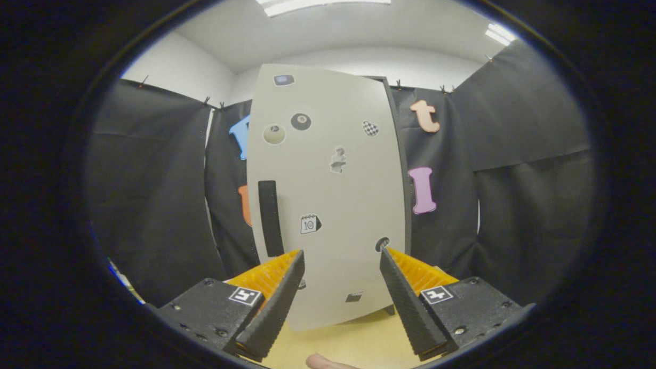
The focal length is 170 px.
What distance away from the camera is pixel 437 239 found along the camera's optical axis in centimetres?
77.8

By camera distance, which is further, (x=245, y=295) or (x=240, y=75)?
(x=240, y=75)

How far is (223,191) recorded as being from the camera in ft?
2.908

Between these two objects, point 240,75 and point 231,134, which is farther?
point 240,75

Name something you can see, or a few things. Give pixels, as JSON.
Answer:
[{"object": "tall pale shoe cabinet", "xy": [326, 203]}, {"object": "light wooden floor", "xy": [359, 342]}, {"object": "black vertical handle", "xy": [270, 218]}]

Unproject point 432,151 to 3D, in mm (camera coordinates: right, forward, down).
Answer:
(553, 801, -209)

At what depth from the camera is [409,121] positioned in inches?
33.16

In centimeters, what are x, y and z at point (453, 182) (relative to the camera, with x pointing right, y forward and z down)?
(68.4, 77.9, -1.7)

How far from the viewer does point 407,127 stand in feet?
2.770

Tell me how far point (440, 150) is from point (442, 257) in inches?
27.71

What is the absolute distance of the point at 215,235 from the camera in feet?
2.899

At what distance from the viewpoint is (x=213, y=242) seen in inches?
34.14

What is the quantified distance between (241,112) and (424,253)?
1480 millimetres

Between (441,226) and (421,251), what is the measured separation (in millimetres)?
191

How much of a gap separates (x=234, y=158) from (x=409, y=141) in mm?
990

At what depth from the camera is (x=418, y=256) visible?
79.1 centimetres

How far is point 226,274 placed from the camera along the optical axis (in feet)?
2.846

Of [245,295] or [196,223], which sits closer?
[245,295]
